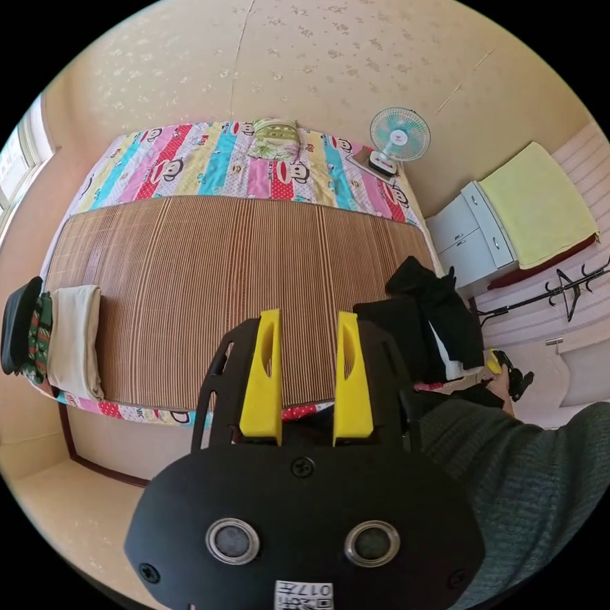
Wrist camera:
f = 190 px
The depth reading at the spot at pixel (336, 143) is 1.162 m.
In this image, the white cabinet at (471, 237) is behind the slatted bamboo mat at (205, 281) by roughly 0.847 m.
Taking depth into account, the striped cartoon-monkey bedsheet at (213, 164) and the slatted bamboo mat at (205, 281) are 0.679 m apart.
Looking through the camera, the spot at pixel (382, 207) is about 1.033 m away.
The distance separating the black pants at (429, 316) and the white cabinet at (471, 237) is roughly 1.572 m.
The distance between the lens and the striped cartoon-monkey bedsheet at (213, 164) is 0.802 m.
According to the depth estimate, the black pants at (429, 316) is 0.733 m from the camera.
